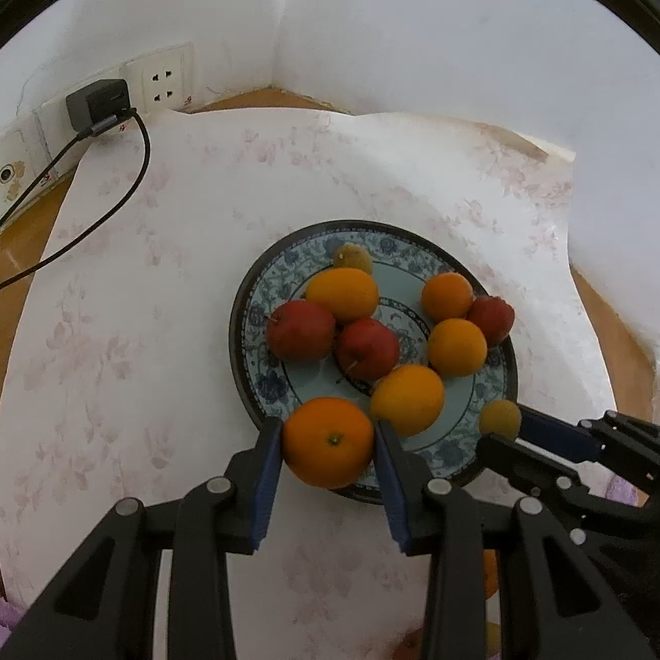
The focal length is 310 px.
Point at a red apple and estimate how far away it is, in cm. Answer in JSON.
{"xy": [367, 349], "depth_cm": 14.6}
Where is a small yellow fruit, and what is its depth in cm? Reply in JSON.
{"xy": [409, 397], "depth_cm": 13.7}
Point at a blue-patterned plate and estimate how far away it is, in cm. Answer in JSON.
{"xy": [271, 386], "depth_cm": 14.9}
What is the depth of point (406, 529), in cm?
6.6
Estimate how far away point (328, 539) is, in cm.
13.0
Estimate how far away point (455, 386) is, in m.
0.177
